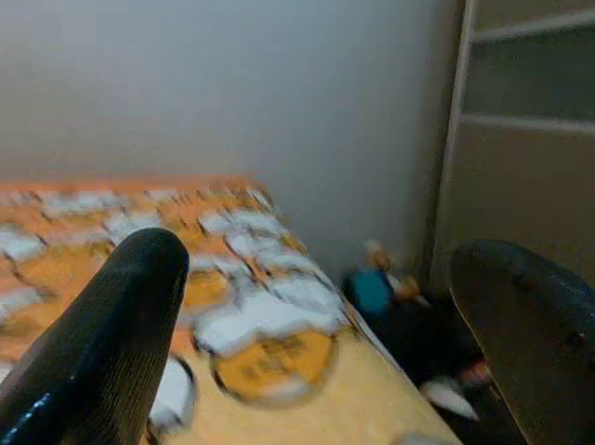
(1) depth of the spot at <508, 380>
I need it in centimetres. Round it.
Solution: That's 8 cm.
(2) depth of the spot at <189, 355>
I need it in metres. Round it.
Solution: 0.41 m, roughly.
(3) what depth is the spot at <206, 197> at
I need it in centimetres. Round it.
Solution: 98 cm from the camera.
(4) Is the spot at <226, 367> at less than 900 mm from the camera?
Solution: yes
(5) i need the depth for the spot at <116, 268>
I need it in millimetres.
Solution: Its depth is about 79 mm.
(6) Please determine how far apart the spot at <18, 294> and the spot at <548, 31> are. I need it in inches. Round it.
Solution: Just about 47 in.
